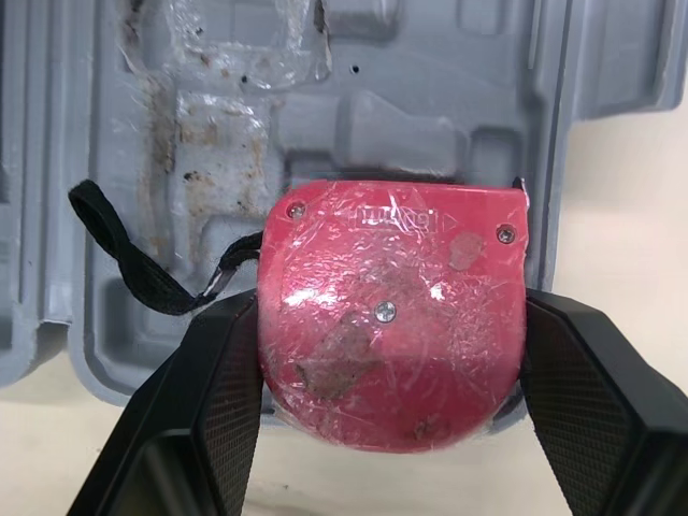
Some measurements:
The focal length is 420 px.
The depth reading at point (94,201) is 10.3 centimetres.
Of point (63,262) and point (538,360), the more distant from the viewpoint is point (63,262).
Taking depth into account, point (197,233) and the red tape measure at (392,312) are 6.2 centimetres apart.
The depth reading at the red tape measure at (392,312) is 8.7 centimetres.
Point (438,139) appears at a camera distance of 10.7 centimetres.
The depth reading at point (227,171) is 11.5 centimetres.
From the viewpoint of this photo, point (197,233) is 11.7 centimetres away.
